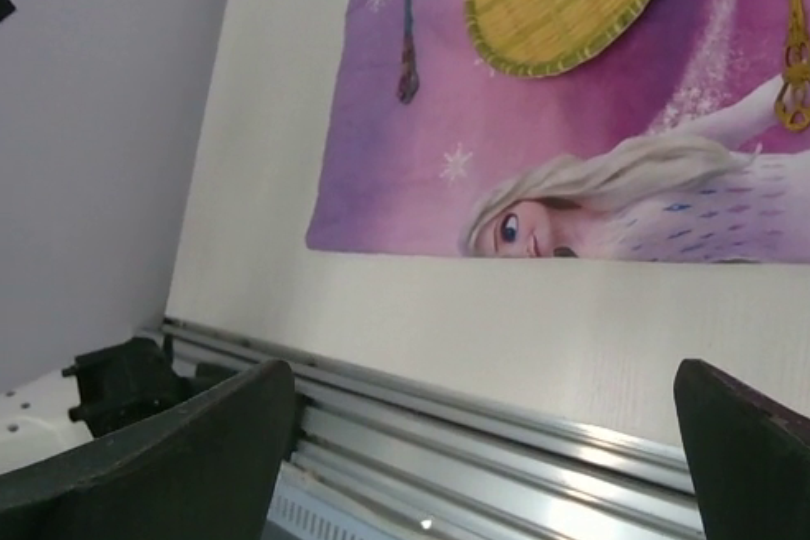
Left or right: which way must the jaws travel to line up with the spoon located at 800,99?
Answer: right
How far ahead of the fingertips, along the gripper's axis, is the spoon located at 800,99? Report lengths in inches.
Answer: 8.4 in
